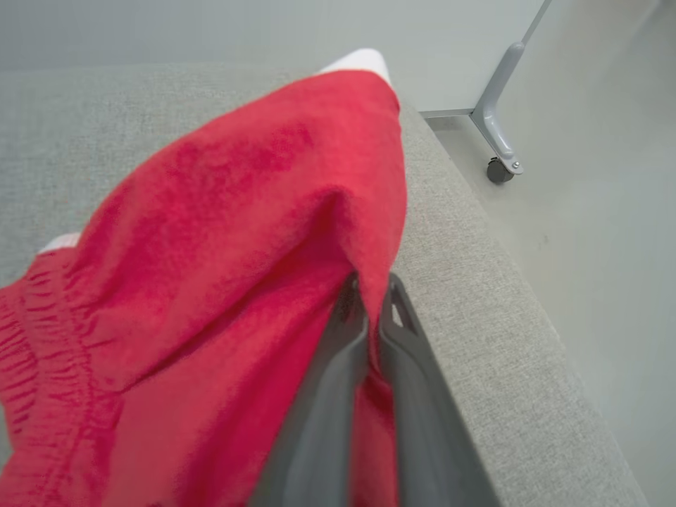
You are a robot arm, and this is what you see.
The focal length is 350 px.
how far away is the wheeled metal leg at [498, 133] from the camera in this shot
Answer in a sentence.
It's 31.3 inches away.
Less than 4 inches between the lens and point [18, 98]? Yes or no?
No
How far away does point [71, 210] sit from the point where this was shot? Tell me briefly.
Depth: 7.4 inches.
